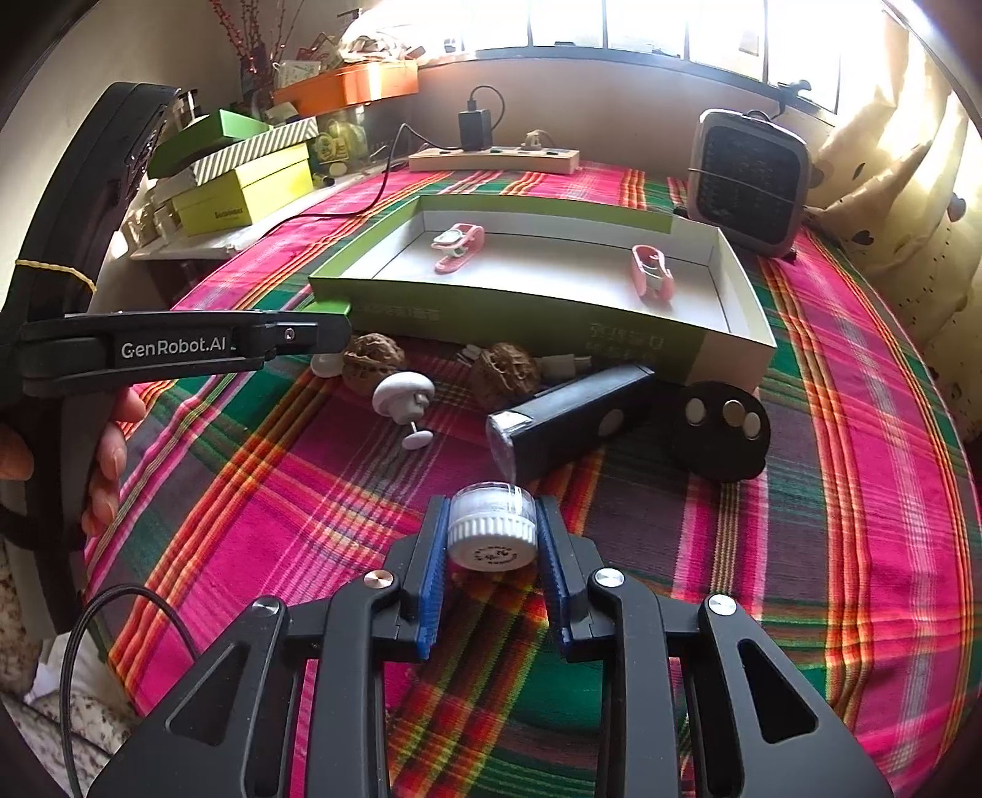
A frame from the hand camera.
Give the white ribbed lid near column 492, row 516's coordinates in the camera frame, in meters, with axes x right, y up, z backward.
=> (0.001, -0.029, -0.103)
